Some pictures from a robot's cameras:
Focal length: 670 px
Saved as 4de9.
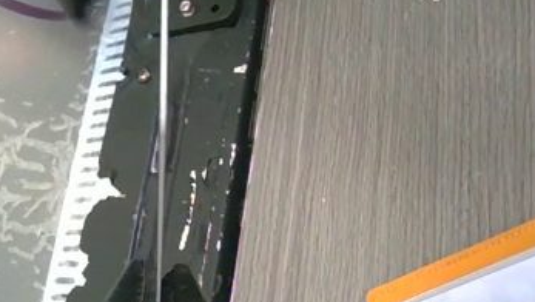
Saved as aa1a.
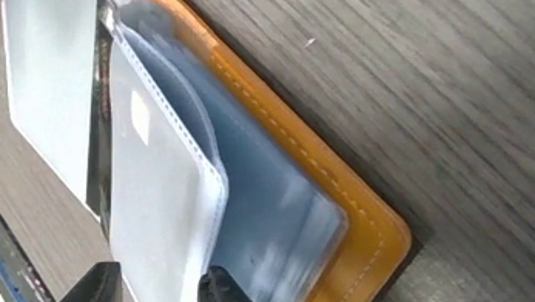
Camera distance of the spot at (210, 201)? The z-distance from the camera to the spot at (210, 201) is 13.8cm.
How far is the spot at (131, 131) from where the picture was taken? The camera sees the spot at (131, 131) at a depth of 17.0cm.
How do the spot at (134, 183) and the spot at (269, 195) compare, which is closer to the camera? For the spot at (134, 183) versus the spot at (269, 195), closer to the camera is the spot at (269, 195).
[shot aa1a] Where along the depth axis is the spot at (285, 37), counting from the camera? The distance from the camera to the spot at (285, 37) is 13.3cm.
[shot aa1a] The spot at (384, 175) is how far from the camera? Along the camera's viewing axis, the spot at (384, 175) is 12.7cm out.
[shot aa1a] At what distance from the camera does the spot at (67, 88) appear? The distance between the lens and the spot at (67, 88) is 19.4cm.
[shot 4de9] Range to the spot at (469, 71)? The spot at (469, 71) lies at roughly 35.5cm from the camera.
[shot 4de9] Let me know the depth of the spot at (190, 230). The camera's distance to the spot at (190, 230) comes out to 38.7cm.
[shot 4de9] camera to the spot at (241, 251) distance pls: The depth at the spot at (241, 251) is 36.7cm.
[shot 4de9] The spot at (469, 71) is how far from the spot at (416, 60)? Measured in 3D, the distance from the spot at (416, 60) to the spot at (469, 71) is 2.8cm.
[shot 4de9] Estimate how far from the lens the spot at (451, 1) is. The depth of the spot at (451, 1) is 37.7cm.
